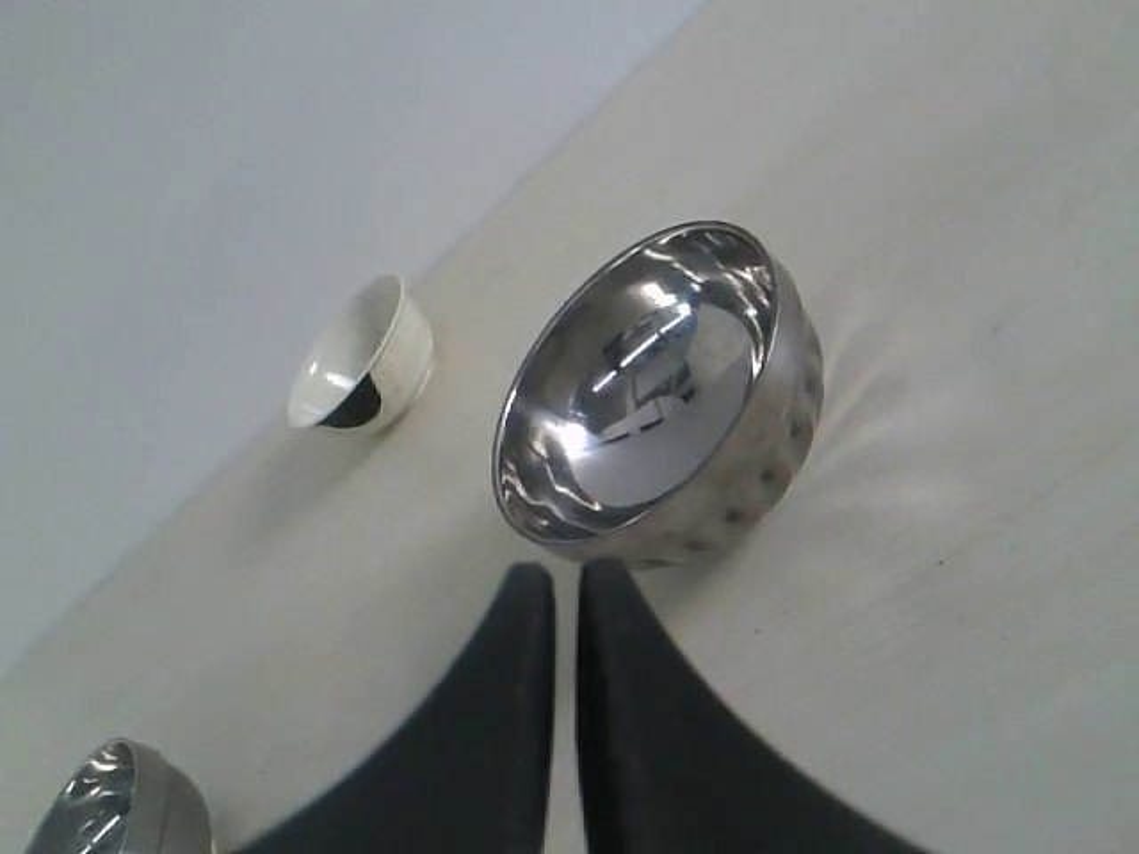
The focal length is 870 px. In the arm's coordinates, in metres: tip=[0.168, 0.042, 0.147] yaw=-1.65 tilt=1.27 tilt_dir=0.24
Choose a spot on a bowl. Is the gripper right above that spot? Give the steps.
Bowl: pixel (659, 422)
Going straight down, the gripper lands: below the image
Error right in the image ≈ -0.073 m
Error up in the image ≈ 0.168 m
Image right, in the arm's axes = (cos(yaw), sin(yaw)) = (cos(-1.65), sin(-1.65)) = (-0.079, -0.997)
Image up, in the arm's axes = (-sin(yaw), cos(yaw)) = (0.997, -0.079)
Move = error right · image right + error up · image up = -0.073 · (-0.079, -0.997) + 0.168 · (0.997, -0.079) = (0.173, 0.060) m
Target = tip + move = (0.168, 0.042) + (0.173, 0.060) = (0.341, 0.102) m
Distance to move = √(0.173² + 0.060²) = 0.183 m
Lined up (within 0.02 m)? 0.183 ≥ 0.02, so no
